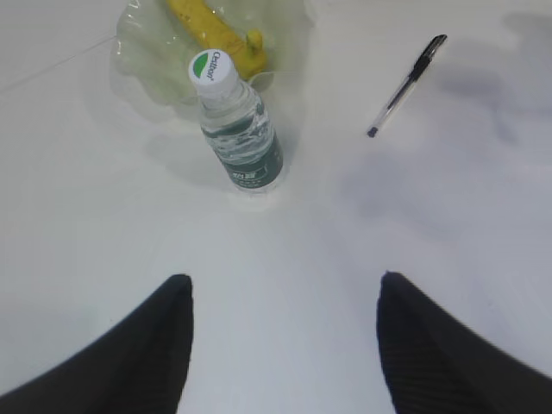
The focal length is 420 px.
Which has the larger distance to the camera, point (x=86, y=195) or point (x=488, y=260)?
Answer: point (x=86, y=195)
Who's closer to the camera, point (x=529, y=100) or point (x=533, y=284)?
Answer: point (x=533, y=284)
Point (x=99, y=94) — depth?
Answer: 21.1 inches
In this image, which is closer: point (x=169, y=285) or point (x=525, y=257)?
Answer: point (x=169, y=285)
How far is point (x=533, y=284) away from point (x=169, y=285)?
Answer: 14.6 inches
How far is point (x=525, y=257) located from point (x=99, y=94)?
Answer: 19.9 inches
